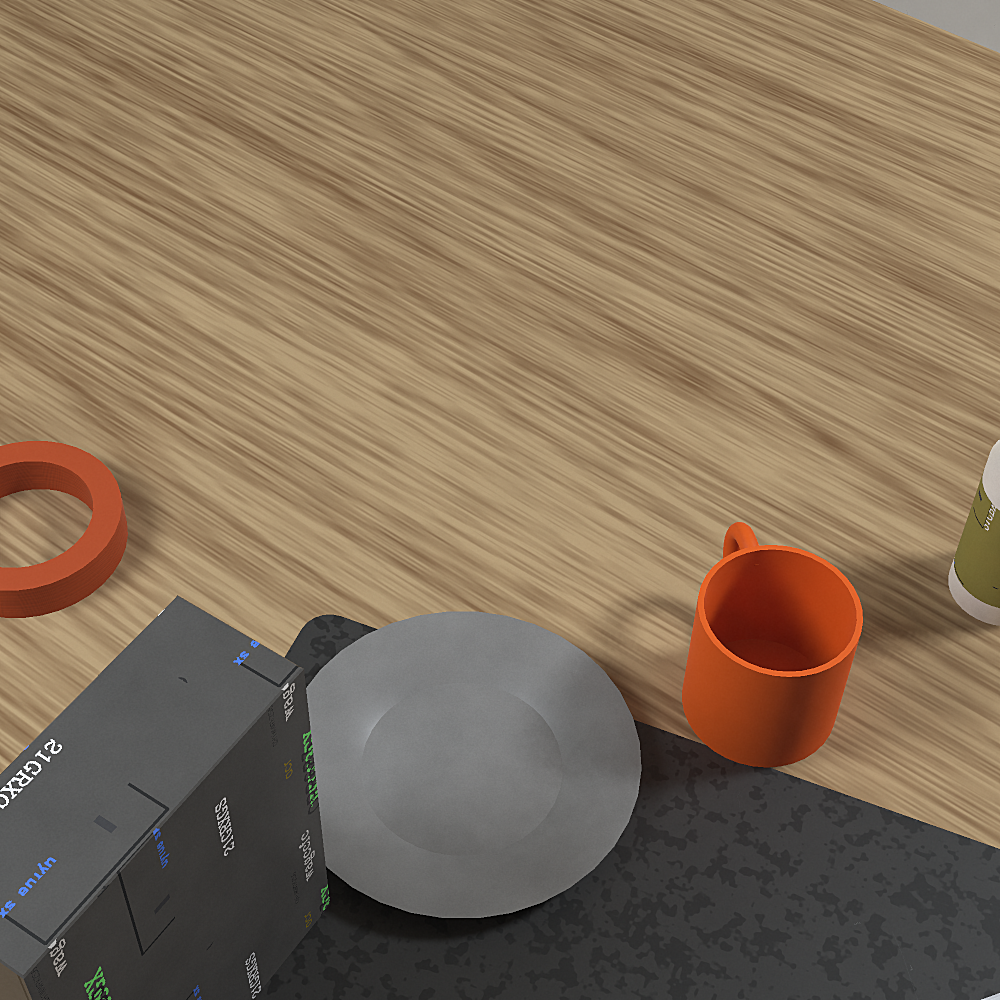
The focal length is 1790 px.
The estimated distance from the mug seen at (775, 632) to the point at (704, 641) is 9.2cm.
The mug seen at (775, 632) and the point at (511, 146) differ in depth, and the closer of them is the mug seen at (775, 632).
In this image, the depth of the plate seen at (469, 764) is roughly 89.8cm.
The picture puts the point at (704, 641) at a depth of 86.5cm.
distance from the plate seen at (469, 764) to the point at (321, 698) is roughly 8.3cm
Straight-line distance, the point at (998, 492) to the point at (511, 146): 46.9cm.
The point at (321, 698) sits 91.1cm from the camera.
